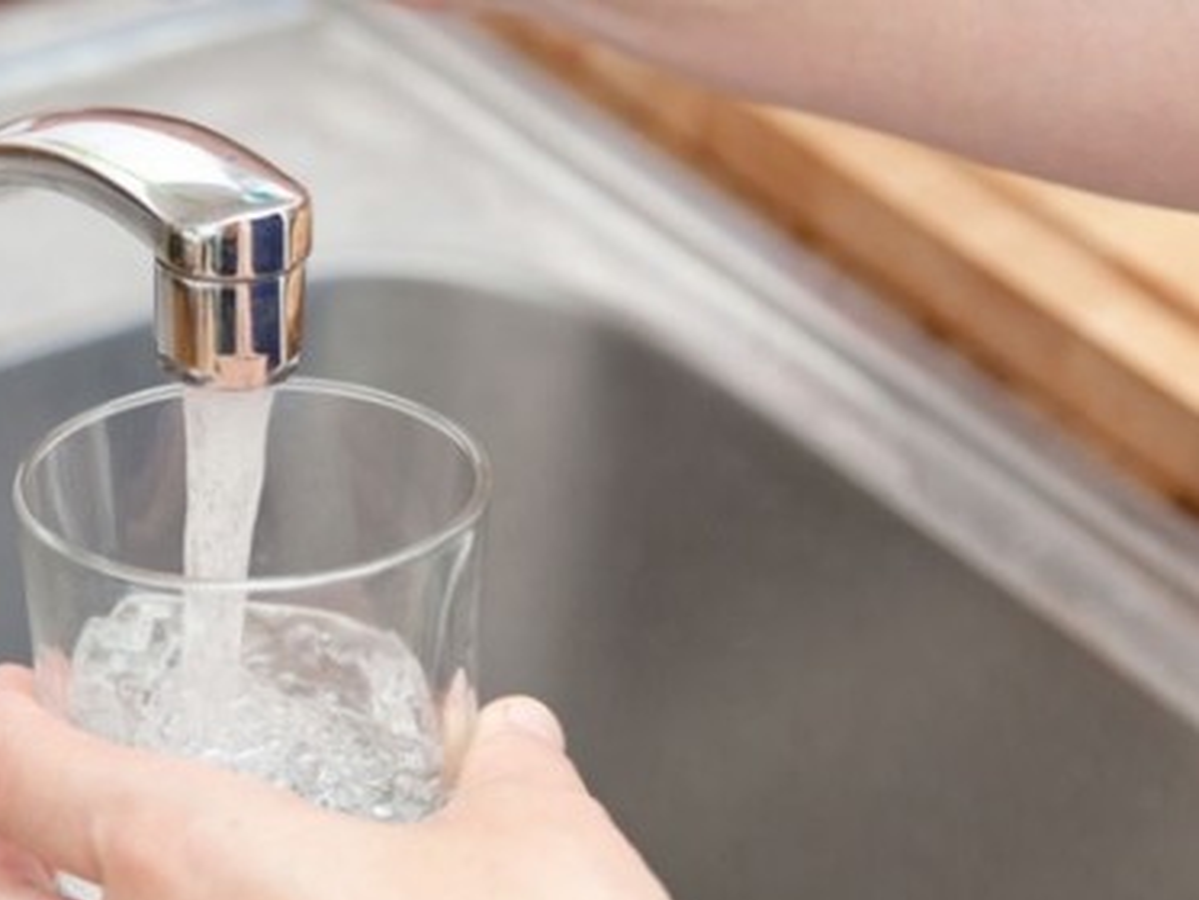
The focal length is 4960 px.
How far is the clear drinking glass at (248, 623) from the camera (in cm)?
88.2
